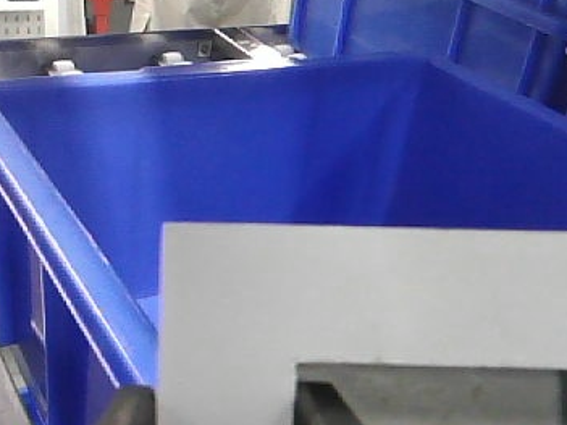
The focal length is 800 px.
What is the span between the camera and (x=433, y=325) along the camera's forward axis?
12.1 cm

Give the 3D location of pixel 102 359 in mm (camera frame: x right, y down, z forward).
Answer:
(-64, 52, 275)

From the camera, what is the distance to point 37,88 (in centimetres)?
45.7

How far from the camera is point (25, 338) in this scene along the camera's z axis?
46.7cm

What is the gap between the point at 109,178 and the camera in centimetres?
50.8

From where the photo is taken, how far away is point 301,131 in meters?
0.583

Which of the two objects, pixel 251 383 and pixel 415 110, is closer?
pixel 251 383

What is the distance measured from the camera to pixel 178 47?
1053mm

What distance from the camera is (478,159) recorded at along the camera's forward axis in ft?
1.894

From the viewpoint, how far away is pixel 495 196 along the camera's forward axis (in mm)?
567

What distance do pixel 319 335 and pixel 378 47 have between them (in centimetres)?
88.1

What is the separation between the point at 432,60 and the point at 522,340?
1.683 feet

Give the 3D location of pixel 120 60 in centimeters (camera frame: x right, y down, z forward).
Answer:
(-20.9, -19.5, 101.8)

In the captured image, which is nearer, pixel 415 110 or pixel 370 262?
pixel 370 262

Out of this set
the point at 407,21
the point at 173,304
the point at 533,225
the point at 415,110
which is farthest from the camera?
the point at 407,21

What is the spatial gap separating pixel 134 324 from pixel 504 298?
180 millimetres

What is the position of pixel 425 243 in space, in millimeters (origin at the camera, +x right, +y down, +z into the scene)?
(21, 5, 122)

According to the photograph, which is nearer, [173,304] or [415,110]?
[173,304]

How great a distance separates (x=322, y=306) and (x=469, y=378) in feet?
0.079

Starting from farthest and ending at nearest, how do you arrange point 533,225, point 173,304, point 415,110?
1. point 415,110
2. point 533,225
3. point 173,304

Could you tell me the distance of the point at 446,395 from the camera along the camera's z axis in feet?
0.390

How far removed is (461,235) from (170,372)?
0.048 meters

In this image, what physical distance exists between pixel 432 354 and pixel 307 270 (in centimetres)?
2.2
